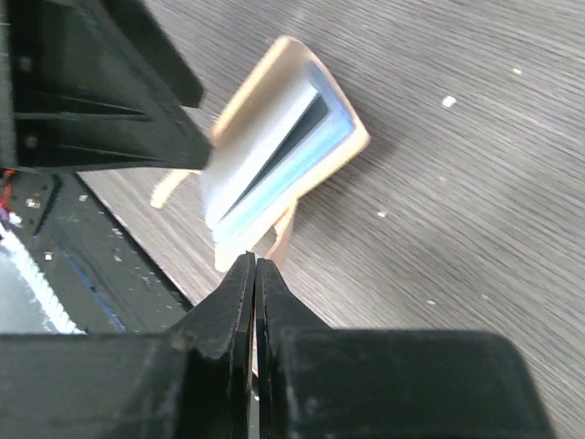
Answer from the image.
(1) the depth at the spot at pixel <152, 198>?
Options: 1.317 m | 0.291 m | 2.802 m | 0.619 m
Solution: 0.291 m
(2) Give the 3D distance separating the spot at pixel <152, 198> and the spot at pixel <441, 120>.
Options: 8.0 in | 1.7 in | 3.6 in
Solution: 8.0 in
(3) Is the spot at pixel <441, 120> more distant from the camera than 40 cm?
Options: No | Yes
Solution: No
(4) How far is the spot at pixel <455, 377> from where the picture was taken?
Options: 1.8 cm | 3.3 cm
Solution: 3.3 cm
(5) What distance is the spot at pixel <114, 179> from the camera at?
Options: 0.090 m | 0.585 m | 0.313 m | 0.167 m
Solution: 0.313 m
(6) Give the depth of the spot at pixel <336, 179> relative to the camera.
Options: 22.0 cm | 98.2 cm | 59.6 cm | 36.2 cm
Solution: 22.0 cm
